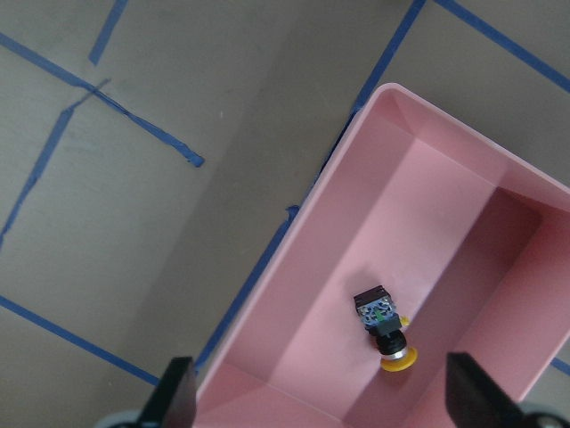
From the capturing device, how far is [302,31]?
0.383m

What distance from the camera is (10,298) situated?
42.8 cm

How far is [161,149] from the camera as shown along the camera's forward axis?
402 millimetres

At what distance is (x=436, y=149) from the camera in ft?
1.308

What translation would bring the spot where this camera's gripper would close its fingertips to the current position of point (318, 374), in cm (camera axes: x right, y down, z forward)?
(2.2, 11.1, 28.1)

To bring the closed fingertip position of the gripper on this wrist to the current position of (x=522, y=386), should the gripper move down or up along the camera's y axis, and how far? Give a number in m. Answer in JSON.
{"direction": "down", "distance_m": 0.084}

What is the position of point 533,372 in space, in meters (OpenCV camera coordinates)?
(0.204, 0.129, 0.338)

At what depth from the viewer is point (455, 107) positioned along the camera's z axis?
39.7cm

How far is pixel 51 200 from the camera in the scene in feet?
1.345

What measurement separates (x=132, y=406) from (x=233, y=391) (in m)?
0.130

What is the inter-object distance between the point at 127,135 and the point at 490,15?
0.360m

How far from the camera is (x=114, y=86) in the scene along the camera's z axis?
391 mm

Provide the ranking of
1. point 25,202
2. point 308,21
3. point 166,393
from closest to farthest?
point 166,393
point 308,21
point 25,202

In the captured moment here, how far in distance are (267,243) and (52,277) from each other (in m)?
0.225

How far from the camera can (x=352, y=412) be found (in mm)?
450

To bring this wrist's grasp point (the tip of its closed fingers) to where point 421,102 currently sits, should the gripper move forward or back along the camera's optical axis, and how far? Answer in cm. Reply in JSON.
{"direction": "forward", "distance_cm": 13.9}

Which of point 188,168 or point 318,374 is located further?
point 318,374

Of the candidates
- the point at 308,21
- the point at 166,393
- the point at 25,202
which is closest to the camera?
the point at 166,393

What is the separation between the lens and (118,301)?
1.408 feet

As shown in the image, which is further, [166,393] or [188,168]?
[188,168]

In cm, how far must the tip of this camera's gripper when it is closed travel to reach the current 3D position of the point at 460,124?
22.1

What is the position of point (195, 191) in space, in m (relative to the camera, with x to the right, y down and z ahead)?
(-0.090, -0.024, 0.409)

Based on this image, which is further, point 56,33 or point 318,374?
point 318,374

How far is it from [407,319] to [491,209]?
5.44 inches

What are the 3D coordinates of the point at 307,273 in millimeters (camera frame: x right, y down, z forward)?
(22, 59, 420)

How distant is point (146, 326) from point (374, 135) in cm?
30.4

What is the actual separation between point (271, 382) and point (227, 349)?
13.7 centimetres
